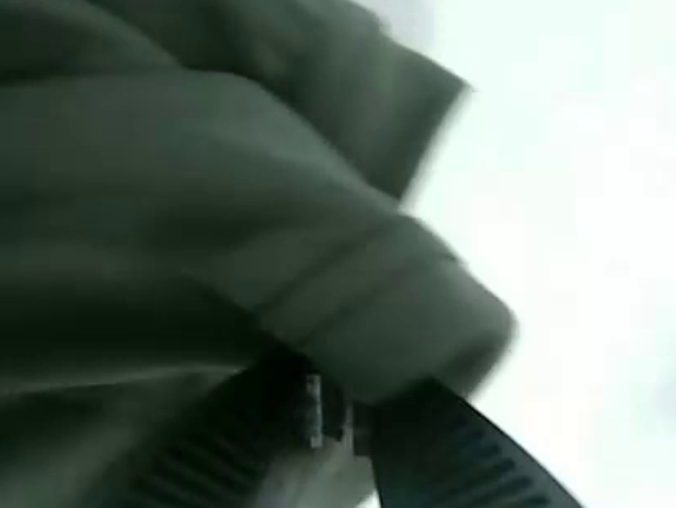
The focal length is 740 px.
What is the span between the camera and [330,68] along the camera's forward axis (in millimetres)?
121

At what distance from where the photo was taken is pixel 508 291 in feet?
0.498

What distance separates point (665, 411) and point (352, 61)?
0.105 metres

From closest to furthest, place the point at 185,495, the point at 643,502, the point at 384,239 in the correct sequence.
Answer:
the point at 185,495
the point at 384,239
the point at 643,502

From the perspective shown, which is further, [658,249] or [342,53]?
[658,249]

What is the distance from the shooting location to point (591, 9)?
124 mm

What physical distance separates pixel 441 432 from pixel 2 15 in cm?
9.1

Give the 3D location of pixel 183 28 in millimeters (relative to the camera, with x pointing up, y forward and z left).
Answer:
(36, 121, 25)

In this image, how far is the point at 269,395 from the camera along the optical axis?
0.115 metres

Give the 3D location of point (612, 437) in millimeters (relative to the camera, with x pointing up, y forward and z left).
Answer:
(-42, 166, -62)

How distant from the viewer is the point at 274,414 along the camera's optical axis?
0.110 m

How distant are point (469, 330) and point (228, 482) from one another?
0.146 ft

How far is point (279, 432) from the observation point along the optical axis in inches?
4.20

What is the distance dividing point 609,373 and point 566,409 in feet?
0.043

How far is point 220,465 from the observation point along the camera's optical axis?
9.8 centimetres

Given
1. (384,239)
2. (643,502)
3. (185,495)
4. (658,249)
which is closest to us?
(185,495)

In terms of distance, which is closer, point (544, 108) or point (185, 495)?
point (185, 495)

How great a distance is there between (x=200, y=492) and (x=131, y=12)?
0.074 m

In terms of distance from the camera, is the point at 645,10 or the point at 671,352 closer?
the point at 645,10

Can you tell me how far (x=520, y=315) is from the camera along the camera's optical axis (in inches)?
6.07

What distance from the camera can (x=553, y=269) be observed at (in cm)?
14.8

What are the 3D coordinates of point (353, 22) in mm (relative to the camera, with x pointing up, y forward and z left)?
(37, 118, -3)

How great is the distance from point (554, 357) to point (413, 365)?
0.171 ft
